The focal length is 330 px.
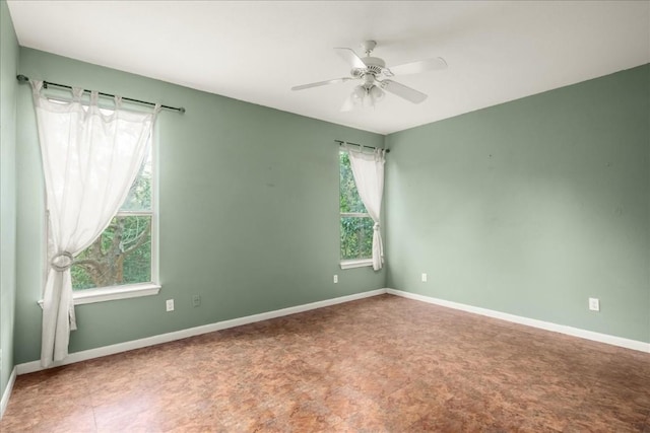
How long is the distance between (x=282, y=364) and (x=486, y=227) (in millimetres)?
3055

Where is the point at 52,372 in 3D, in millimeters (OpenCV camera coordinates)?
(-2193, 1258, 2662)

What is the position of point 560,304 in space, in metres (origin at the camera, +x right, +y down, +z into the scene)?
(2.55, 0.96, 3.60)

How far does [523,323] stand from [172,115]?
455 centimetres

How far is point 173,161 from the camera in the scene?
11.3ft

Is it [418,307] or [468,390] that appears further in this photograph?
[418,307]

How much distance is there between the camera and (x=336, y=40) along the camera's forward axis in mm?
2617

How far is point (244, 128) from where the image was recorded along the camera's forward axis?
395 centimetres

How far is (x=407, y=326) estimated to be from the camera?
381 centimetres

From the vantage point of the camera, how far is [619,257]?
3.22 metres

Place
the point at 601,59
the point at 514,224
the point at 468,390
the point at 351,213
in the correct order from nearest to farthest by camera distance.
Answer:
the point at 468,390 < the point at 601,59 < the point at 514,224 < the point at 351,213

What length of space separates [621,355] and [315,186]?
3652 millimetres

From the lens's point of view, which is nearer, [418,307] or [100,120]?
[100,120]

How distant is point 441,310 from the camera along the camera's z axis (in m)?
4.43

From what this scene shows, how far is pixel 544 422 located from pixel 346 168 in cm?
388

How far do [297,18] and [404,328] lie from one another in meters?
3.20

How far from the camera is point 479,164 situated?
4.35 metres

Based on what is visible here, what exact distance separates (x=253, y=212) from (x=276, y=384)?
2.08 metres

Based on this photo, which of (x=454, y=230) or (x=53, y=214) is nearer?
(x=53, y=214)

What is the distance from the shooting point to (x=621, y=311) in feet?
10.5

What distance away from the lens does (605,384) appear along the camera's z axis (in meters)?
2.44

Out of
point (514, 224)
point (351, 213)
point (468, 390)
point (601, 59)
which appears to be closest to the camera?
point (468, 390)

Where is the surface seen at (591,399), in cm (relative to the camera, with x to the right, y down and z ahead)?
(181, 124, 225)
